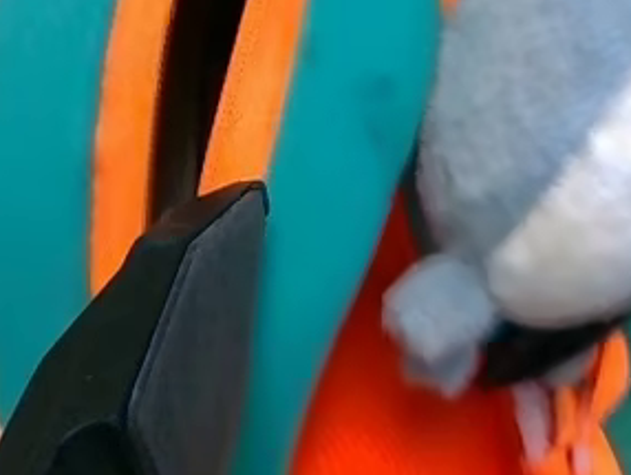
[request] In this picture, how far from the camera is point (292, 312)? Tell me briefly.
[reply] Maybe 0.142 m.
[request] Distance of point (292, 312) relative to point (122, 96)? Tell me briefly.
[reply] Just about 0.049 m.
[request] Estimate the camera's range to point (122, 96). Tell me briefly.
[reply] Roughly 0.155 m.
